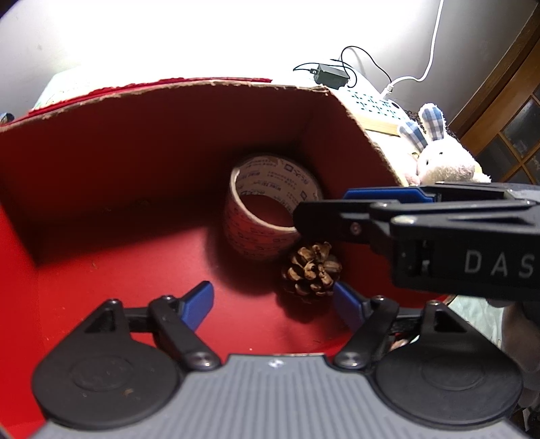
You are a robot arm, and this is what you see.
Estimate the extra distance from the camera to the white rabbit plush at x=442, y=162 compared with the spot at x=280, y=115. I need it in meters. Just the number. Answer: 0.036
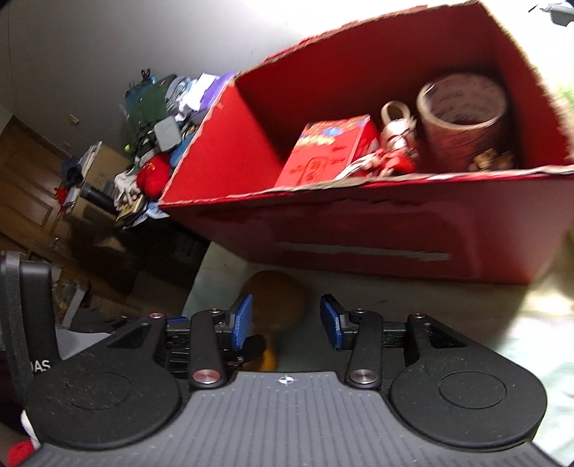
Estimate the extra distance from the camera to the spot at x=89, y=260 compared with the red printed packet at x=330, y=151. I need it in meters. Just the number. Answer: 1.658
